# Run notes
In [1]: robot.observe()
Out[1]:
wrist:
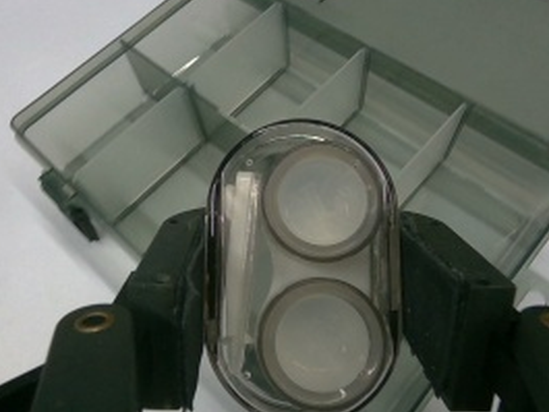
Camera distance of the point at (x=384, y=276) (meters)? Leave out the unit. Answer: 0.085
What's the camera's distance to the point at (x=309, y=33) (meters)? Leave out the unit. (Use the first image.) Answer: 0.219
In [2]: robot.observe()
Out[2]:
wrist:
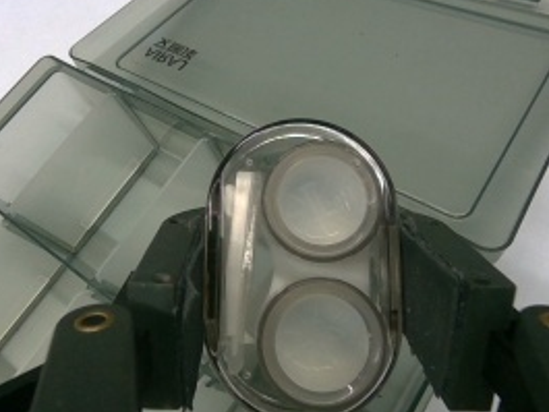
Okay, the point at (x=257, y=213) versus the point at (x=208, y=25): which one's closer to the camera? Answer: point at (x=257, y=213)
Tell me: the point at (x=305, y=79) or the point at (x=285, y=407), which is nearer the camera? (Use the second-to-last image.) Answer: point at (x=285, y=407)
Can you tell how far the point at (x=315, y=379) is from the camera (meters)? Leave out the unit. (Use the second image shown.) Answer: 0.077
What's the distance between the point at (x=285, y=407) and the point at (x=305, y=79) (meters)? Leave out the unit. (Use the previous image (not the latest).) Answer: 0.195
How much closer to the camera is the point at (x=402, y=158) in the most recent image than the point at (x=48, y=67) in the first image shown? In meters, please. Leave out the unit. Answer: 0.086
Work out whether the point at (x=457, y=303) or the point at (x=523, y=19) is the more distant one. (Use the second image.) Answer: point at (x=523, y=19)
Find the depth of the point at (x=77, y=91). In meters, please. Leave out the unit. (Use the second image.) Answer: 0.203
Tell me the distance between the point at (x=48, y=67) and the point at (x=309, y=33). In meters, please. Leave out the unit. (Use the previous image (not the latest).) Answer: 0.158
